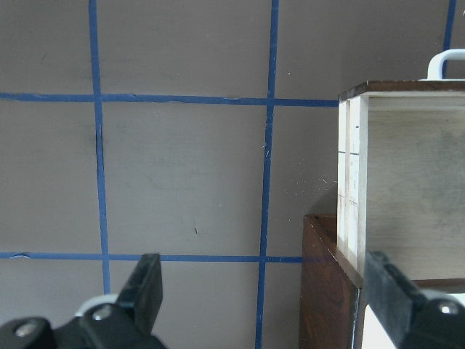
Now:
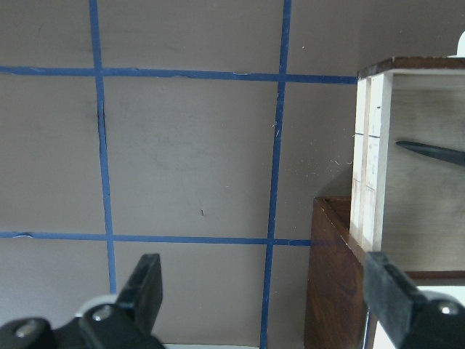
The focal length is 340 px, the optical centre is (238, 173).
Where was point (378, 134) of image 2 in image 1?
[358, 151]
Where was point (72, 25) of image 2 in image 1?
[73, 55]
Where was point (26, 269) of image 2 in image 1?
[22, 290]
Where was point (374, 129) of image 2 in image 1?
[354, 147]
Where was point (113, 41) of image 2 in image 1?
[112, 69]
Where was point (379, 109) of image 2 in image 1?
[357, 128]
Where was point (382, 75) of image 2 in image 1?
[359, 98]
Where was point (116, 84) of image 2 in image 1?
[114, 109]
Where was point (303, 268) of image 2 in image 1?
[295, 285]
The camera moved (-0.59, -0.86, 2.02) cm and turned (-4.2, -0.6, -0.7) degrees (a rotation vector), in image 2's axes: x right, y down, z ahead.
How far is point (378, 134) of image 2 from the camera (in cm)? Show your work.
Match in image 1: (358, 151)
Lens distortion: small
Without the rotation = (358, 151) rotated by (4.2, 0.6, 0.7) degrees = (363, 127)
Shift in x = 363 - 378 = -15 px
Pixels from centre = 363 - 238 = 125 px
Depth = (focal length · move right - pixels from centre · move ahead) / shift = (340 · (-0.59) - 125 · 2.02) / (-15) = (-200.6 - 252.5) / (-15) = -453.1 / (-15) = 30.2 cm
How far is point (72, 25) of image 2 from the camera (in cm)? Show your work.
Match in image 1: (73, 55)
Lens distortion: small
Without the rotation = (73, 55) rotated by (4.2, 0.6, 0.7) degrees = (74, 25)
Shift in x = 74 - 72 = 2 px, too small to triangulate
Estimated depth ≈ 42.4 cm
